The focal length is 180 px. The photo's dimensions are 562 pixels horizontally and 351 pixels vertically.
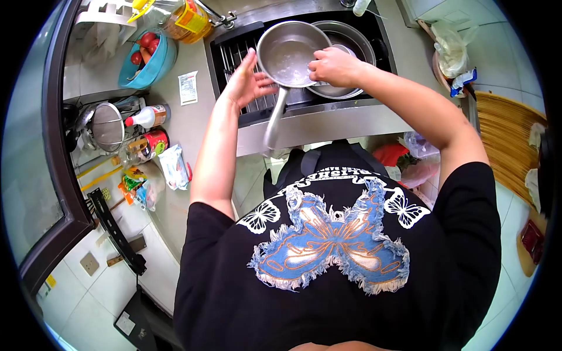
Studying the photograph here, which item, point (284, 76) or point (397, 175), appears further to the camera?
point (397, 175)

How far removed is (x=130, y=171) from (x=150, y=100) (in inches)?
13.47

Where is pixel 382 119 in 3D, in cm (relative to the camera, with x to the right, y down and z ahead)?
(36.0, -18.6, 52.2)

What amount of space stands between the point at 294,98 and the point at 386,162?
0.607m

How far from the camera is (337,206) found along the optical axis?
0.684 feet

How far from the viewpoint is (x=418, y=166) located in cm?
89.2

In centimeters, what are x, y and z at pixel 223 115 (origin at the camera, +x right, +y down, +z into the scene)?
(-11.4, -12.2, 35.4)

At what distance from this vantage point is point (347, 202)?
0.207 meters

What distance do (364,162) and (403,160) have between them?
33.33 inches

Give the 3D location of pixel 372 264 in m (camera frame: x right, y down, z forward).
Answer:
(0.099, 0.095, 0.152)

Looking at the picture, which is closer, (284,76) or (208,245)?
(208,245)

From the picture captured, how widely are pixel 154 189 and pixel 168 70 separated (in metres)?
0.534

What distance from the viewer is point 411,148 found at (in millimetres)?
593

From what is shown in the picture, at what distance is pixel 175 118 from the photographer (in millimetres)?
657

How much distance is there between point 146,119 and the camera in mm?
511

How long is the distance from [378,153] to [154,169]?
4.354 ft

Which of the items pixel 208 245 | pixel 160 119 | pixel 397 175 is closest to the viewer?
pixel 208 245

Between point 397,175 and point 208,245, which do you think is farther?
point 397,175

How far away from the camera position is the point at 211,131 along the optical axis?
353mm

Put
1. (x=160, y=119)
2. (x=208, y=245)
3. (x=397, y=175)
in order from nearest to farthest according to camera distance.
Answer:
1. (x=208, y=245)
2. (x=160, y=119)
3. (x=397, y=175)

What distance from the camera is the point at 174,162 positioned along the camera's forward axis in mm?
646

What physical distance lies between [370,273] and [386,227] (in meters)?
0.053

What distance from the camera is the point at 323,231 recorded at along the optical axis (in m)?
0.196
